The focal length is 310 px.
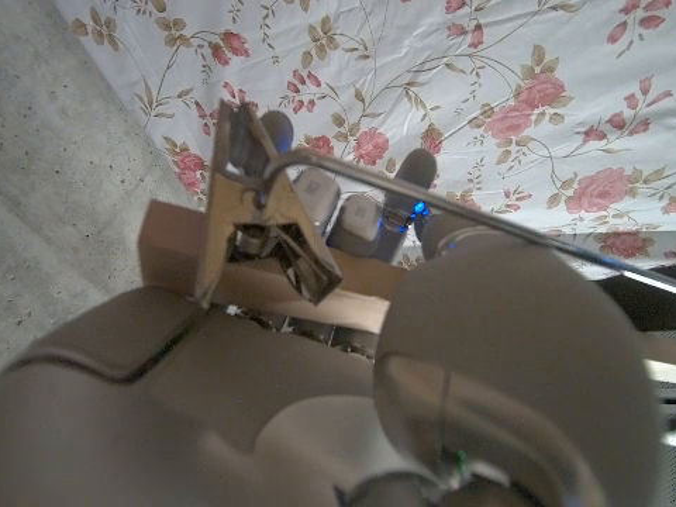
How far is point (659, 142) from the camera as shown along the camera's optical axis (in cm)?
50.0

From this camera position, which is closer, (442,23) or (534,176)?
(442,23)

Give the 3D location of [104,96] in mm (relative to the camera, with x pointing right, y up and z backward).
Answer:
(-452, 281, -565)

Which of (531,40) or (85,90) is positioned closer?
(531,40)

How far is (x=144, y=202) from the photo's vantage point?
642 mm

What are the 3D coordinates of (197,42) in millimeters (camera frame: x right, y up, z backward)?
(-203, 278, -434)

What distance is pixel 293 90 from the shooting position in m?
0.47

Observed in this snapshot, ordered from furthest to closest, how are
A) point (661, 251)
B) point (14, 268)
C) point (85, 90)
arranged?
point (661, 251), point (85, 90), point (14, 268)

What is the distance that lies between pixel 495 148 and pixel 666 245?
0.40 metres

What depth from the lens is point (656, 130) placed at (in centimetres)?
48.9

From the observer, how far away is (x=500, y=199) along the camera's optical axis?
57.5cm

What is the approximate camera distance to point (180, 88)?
1.574 feet

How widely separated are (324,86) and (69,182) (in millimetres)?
449

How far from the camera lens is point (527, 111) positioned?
480mm

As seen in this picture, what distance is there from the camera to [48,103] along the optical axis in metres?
0.46

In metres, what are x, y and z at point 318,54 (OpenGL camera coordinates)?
(-0.029, 0.255, -0.439)

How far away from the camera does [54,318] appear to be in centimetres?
44.5

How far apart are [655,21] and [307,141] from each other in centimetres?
43.8

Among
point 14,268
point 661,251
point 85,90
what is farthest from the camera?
point 661,251

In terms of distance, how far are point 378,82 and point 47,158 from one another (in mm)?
525

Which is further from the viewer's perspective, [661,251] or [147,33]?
[661,251]

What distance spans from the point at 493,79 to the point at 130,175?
0.67 meters

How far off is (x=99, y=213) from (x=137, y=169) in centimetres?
13.6
